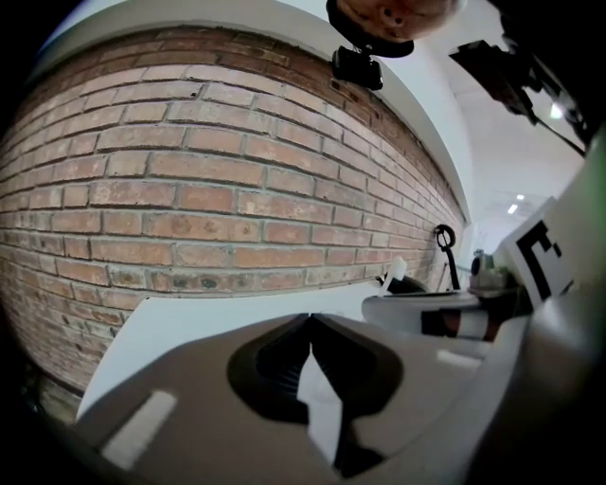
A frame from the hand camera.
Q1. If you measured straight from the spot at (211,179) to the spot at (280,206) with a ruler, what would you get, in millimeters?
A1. 150 mm

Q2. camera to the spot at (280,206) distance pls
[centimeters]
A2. 30.3 cm

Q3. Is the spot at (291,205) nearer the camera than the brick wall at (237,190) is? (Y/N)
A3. N

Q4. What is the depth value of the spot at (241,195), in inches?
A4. 10.3 in

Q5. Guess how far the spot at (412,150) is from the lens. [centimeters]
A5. 50.8 cm

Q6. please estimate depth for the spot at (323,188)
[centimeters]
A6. 34.1 cm

